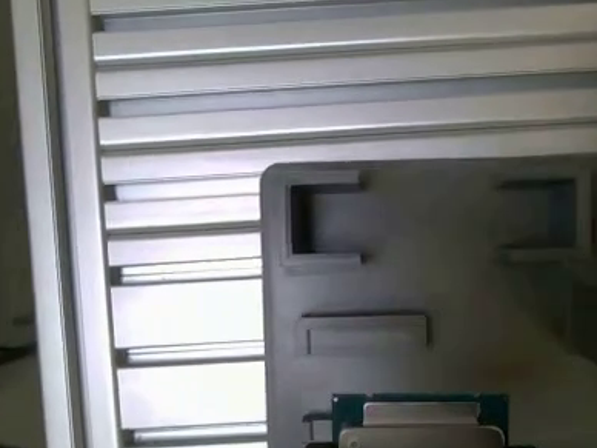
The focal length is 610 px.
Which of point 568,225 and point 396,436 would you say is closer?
point 396,436

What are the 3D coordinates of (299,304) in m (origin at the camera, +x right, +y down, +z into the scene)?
(0.001, 0.037, 0.279)

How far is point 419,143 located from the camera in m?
0.282

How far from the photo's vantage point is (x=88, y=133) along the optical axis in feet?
0.992

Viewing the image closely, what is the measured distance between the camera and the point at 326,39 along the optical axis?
0.952ft

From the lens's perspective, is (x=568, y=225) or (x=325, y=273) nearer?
(x=568, y=225)

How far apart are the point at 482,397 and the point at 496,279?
0.448 feet

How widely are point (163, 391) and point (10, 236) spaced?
100.7 centimetres

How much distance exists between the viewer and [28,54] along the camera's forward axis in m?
0.306

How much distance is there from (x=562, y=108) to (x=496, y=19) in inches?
2.03

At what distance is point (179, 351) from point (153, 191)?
0.077 m

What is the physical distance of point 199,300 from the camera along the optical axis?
0.958 feet

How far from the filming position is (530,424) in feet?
0.867

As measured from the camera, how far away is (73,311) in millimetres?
306

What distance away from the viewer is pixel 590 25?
10.79 inches

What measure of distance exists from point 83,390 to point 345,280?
14.0 cm

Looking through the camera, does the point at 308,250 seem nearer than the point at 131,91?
Yes

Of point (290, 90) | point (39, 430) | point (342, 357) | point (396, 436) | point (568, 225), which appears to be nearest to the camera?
point (396, 436)

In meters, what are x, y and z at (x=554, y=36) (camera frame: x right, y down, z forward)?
(0.119, -0.088, 0.276)

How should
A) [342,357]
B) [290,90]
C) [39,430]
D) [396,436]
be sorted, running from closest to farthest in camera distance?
[396,436] < [342,357] < [290,90] < [39,430]

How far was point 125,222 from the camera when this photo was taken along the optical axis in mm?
299

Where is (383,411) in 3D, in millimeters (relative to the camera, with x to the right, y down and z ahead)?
(20, 45, 141)

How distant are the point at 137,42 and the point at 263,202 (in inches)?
3.79
